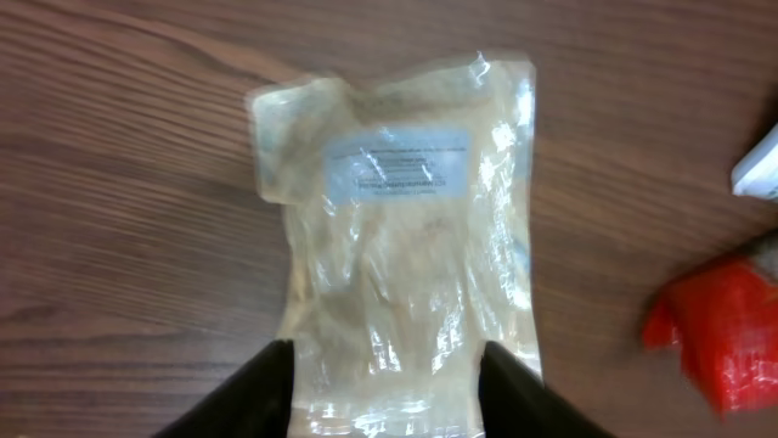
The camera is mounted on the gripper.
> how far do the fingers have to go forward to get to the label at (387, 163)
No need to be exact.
5 inches
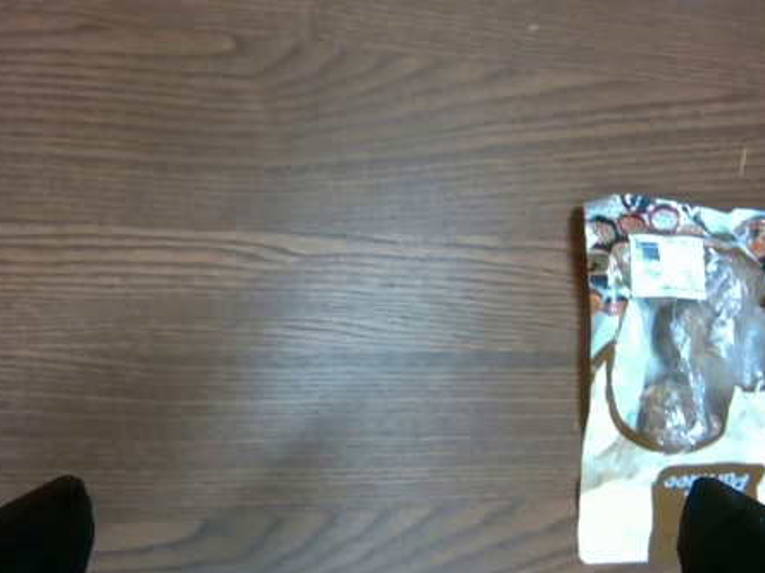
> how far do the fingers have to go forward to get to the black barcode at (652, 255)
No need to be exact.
11 inches
